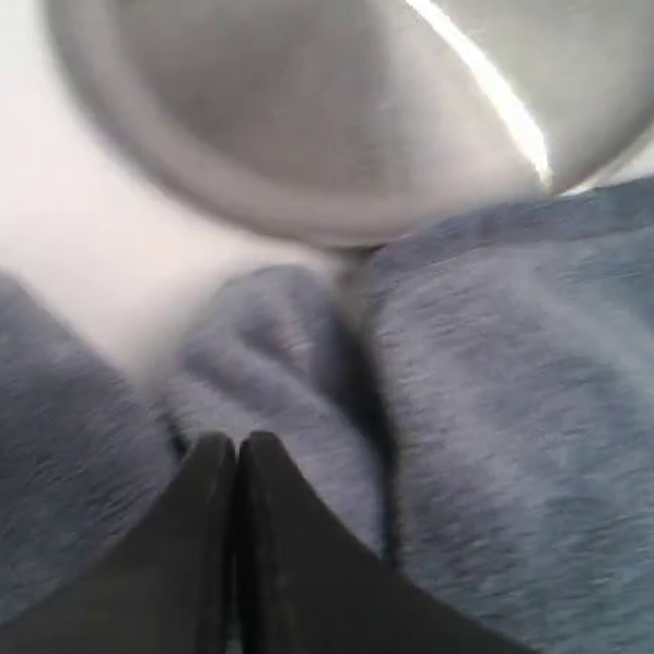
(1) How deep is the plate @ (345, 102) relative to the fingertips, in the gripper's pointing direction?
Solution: 183mm
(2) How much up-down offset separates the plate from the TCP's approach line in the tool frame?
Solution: 56mm up
